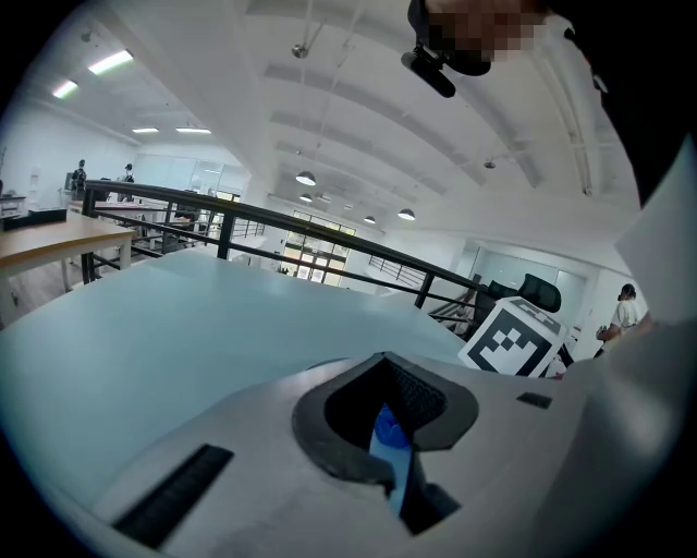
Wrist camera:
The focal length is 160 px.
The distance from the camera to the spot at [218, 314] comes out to 29.7cm.
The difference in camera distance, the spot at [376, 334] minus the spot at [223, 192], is -409.6cm.
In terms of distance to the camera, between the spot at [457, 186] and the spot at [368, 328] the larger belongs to the spot at [457, 186].
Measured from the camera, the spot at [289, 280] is 68.3cm away.
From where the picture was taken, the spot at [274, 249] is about 703.2cm away.
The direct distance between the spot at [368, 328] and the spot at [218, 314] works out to 40.1cm.
